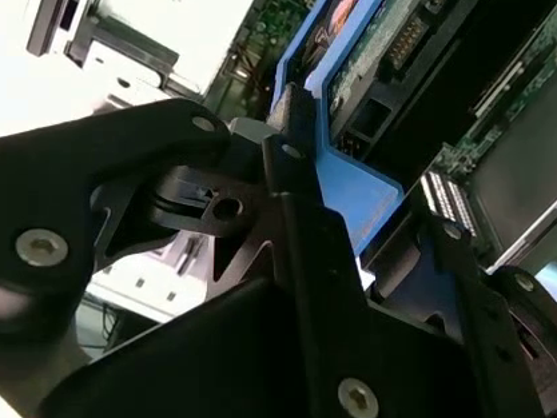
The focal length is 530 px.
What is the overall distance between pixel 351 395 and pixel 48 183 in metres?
0.053

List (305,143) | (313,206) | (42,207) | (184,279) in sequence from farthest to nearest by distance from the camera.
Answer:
(184,279) → (305,143) → (313,206) → (42,207)

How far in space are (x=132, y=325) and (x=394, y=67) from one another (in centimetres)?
136.3

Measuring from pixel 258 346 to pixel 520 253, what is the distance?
33.0 cm

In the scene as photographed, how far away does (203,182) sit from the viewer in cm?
10.7

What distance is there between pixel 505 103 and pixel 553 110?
4.8 centimetres

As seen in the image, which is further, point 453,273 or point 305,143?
point 305,143

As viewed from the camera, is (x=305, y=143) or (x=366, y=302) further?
(x=305, y=143)

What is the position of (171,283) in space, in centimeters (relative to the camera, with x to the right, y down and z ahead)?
(-12.3, 8.6, 62.8)

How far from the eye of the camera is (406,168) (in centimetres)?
14.1

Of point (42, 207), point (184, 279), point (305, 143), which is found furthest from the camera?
point (184, 279)

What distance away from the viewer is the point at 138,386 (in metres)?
0.064

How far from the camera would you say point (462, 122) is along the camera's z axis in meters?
0.134

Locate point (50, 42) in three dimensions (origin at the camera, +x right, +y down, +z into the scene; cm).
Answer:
(-13.1, -9.6, 30.4)

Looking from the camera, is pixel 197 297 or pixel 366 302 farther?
pixel 197 297

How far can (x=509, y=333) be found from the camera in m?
0.094

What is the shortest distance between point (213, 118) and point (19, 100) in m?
0.470

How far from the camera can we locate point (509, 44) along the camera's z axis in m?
0.122

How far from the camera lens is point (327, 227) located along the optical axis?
95 millimetres

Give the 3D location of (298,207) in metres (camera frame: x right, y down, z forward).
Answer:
(0.004, 0.000, 0.096)

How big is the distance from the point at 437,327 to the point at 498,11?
7.4 cm

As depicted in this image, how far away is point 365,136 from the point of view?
5.49 inches

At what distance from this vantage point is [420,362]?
8.5cm
